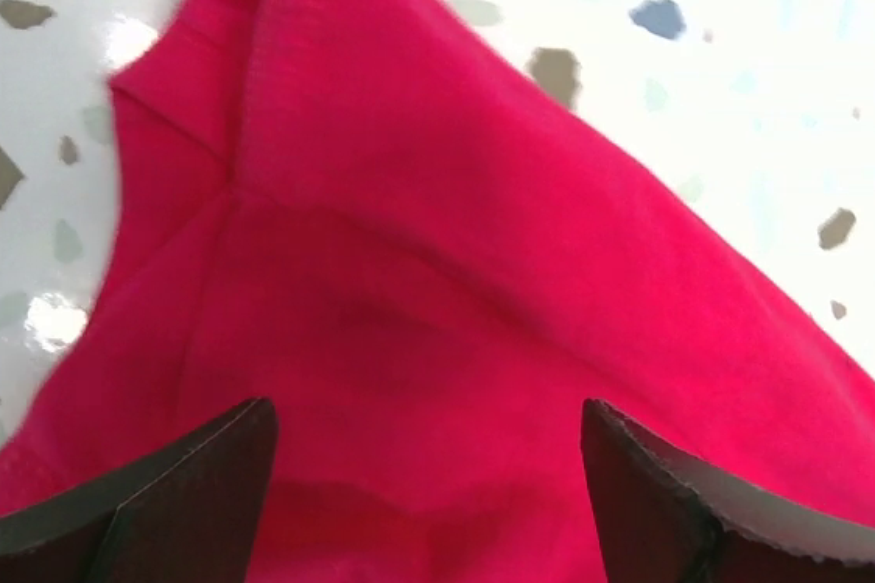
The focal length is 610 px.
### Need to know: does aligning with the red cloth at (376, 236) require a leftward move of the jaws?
yes

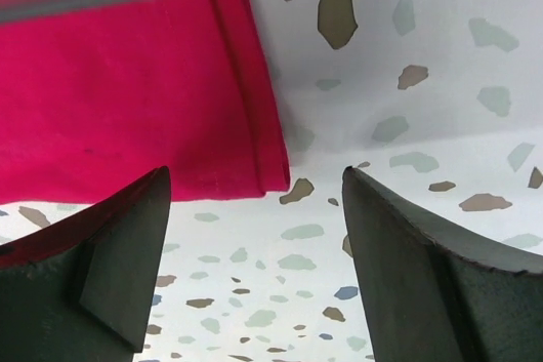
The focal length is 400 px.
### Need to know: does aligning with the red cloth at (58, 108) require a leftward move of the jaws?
yes

